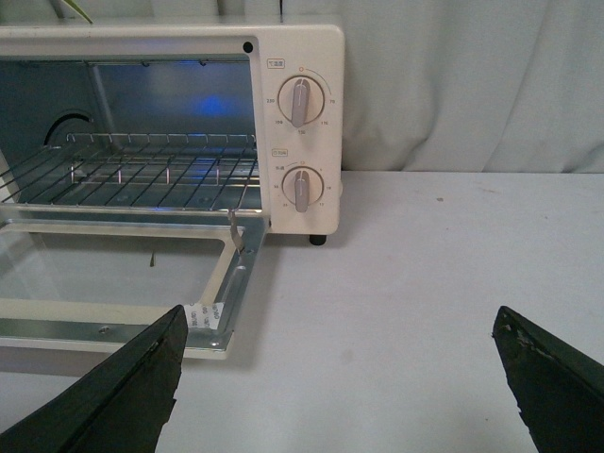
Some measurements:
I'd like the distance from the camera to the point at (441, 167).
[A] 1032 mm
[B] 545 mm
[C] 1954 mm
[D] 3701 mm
B

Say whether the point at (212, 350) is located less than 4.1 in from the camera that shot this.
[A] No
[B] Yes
A

